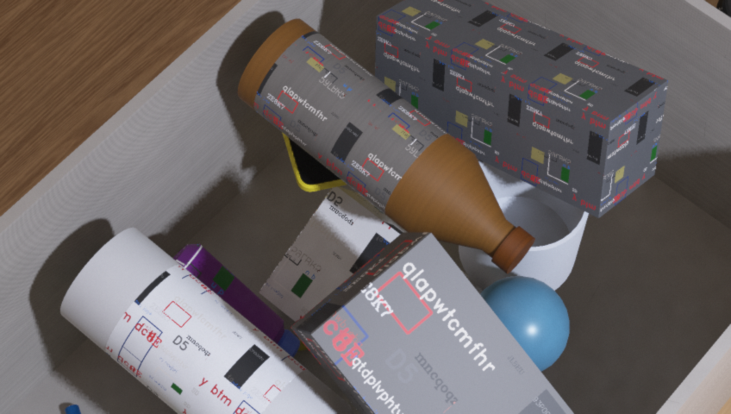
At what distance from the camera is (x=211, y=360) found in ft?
3.499

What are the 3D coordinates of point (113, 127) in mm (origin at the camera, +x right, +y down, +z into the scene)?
(-164, -52, 1090)

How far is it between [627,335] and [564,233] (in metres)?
0.102

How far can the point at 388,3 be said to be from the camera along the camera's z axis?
1328mm

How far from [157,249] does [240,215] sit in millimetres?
204

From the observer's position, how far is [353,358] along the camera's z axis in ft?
3.315

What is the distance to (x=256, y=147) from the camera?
1.290 metres

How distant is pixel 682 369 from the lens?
124.9 cm

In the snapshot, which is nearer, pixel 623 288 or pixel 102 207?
pixel 102 207

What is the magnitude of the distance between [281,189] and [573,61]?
0.305 meters

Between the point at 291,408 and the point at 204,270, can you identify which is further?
the point at 204,270

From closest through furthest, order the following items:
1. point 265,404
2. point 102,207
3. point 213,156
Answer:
point 265,404 → point 102,207 → point 213,156

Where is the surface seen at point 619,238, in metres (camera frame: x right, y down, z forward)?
(0.198, 0.024, 1.303)

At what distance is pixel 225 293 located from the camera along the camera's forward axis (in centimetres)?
116.9

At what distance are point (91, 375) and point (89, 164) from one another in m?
0.215

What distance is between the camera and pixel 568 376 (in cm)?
124.5

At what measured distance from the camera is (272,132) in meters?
1.298

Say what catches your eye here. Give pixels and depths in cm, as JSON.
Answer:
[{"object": "box", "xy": [526, 97], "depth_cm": 109.1}]
